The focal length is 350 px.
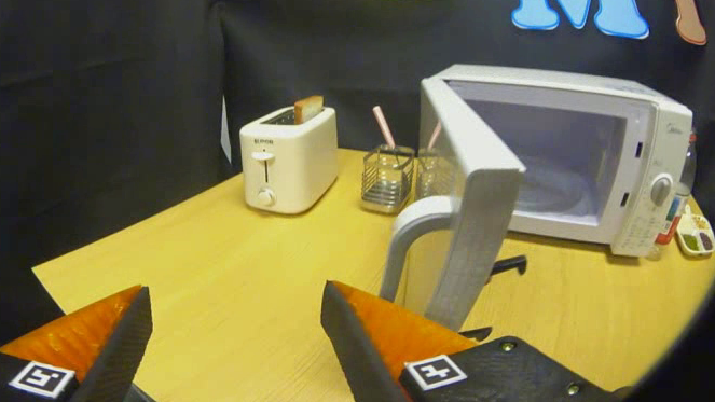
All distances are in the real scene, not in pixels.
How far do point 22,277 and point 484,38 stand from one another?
126.2cm

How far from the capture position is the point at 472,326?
36.2 cm

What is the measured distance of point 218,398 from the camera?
26.6 centimetres

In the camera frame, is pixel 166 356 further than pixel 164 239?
No

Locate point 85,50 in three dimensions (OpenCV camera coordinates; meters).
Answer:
(-0.589, -0.388, 0.546)

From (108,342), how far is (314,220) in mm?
502

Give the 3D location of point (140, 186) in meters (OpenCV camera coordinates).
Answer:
(-0.565, -0.031, 0.805)

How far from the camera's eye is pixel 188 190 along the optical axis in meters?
0.964

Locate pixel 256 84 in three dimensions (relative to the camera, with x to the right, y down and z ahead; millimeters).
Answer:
(-296, -407, 988)

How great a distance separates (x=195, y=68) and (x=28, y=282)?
0.832 metres

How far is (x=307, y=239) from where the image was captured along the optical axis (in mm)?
533

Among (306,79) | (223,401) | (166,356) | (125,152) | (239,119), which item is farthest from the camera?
(239,119)

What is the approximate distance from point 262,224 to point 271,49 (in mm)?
651

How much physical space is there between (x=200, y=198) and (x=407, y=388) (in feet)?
2.175

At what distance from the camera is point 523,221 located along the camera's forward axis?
18.24 inches

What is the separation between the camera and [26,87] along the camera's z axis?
17.67 inches

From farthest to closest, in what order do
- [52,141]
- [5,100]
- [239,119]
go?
[239,119]
[52,141]
[5,100]

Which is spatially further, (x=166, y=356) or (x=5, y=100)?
(x=5, y=100)

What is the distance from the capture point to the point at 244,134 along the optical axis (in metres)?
0.528

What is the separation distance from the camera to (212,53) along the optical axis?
0.906 metres

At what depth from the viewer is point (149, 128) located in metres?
0.783

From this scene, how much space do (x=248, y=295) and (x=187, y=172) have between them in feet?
2.253
